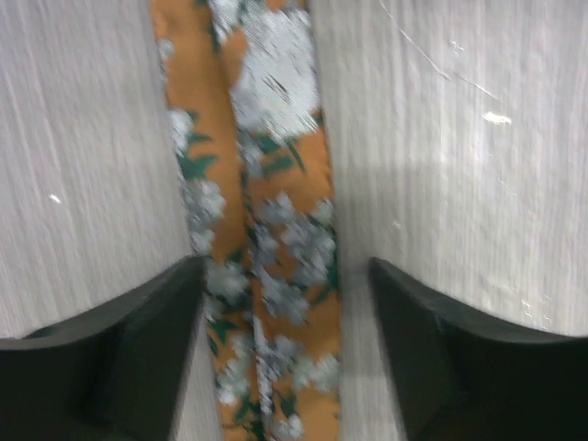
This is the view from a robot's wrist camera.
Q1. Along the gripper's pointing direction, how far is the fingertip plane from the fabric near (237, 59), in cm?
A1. 3.9 cm more.

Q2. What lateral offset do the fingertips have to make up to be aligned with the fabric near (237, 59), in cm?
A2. Just about 1.6 cm left.

